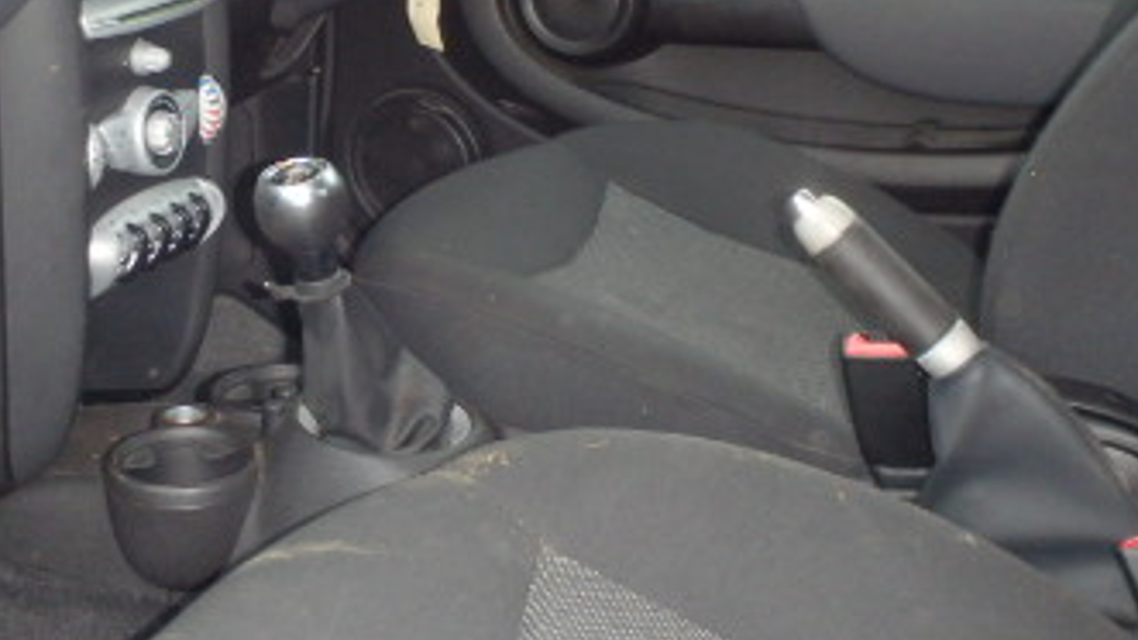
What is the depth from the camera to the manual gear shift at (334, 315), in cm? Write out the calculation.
Edges: (261, 168), (405, 455)
True size parallel to the image plane ≈ 18.4 cm
Size in pixels = sqrt((405 - 261)^2 + (455 - 168)^2) = 321 px
Focal length ≈ 1780 px
Depth = focal length * true size / size in pixels = 1780 * 18.4 / 321 = 102.0 cm
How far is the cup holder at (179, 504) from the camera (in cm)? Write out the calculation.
Edges: (179, 420), (179, 593)
True size parallel to the image plane ≈ 10.2 cm
Size in pixels = 593 - 420 = 173 px
Depth = focal length * true size / size in pixels = 1780 * 10.2 / 173 = 104.9 cm
